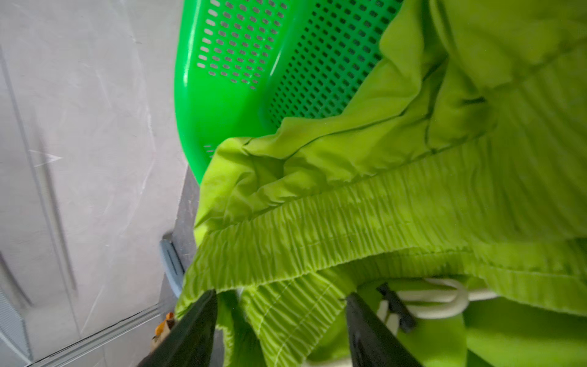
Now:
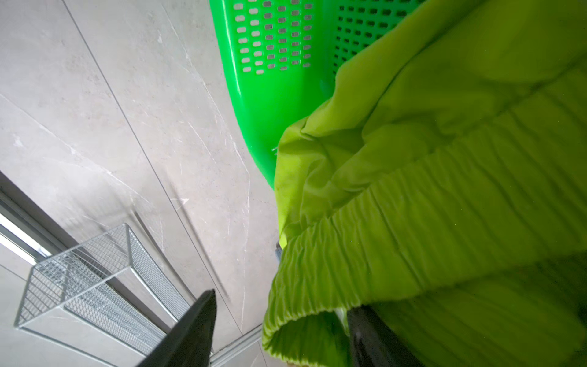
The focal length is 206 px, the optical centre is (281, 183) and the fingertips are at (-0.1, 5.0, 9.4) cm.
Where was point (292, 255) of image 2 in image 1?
[216, 244]
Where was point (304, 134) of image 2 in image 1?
[243, 149]
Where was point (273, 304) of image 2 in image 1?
[195, 281]
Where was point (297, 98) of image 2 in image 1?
[237, 113]
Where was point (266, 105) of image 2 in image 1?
[208, 104]
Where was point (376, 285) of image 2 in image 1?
[277, 272]
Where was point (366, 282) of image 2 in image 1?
[271, 270]
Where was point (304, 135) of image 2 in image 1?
[243, 150]
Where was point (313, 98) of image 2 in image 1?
[250, 119]
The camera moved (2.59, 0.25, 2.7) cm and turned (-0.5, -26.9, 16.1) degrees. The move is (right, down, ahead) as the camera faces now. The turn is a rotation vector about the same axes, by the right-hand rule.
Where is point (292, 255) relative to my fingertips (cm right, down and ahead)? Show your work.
Match in image 1: (216, 244)
Lens distortion: small
Corrected for the turn = (216, 244) rotated by (0.5, 26.9, -16.1) degrees = (333, 243)
Parallax in x = 333 - 292 = 41 px
Pixels from centre = 333 - 281 = 52 px
Depth = (focal length * move right - pixels from centre * move ahead) / parallax = (206 * 2.59 - 52 * 2.7) / 41 = (533.54 - 140.4) / 41 = 393.14 / 41 = 9.6 cm
Right of the camera ~ 0.5 cm
Down from the camera ~ 3.1 cm
From the fingertips = (right, down, depth) - fingertips = (0.5, 3.1, 9.6) - (-0.1, 5.0, 9.4) = (0.6, -1.9, 0.2) cm
Would the fingertips close on that exact spot? maybe
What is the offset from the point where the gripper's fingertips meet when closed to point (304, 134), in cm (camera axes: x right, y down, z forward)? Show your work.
Match in image 1: (243, 149)
Lens distortion: small
Corrected for the turn = (243, 149) rotated by (0.5, 26.9, -16.1) degrees = (332, 145)
Parallax in x = 332 - 304 = 28 px
Pixels from centre = 332 - 281 = 51 px
Depth = (focal length * move right - pixels from centre * move ahead) / parallax = (206 * 2.59 - 51 * 2.7) / 28 = (533.54 - 137.7) / 28 = 395.84 / 28 = 14.1 cm
Right of the camera ~ 1.6 cm
Down from the camera ~ -3.1 cm
From the fingertips = (right, down, depth) - fingertips = (1.6, -3.1, 14.1) - (-0.1, 5.0, 9.4) = (1.7, -8.1, 4.7) cm
Would the fingertips close on that exact spot? no
